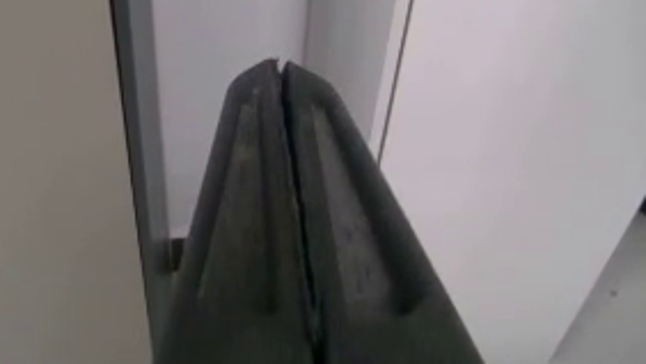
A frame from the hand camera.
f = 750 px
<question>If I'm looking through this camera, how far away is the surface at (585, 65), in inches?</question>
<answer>23.0</answer>
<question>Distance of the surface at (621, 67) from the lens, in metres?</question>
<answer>0.592</answer>
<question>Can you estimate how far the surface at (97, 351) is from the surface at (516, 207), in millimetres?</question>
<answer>428</answer>
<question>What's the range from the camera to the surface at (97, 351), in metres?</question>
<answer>0.745</answer>
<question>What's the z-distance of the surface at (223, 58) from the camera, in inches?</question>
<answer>33.4</answer>
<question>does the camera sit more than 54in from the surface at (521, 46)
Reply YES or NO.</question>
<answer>NO</answer>
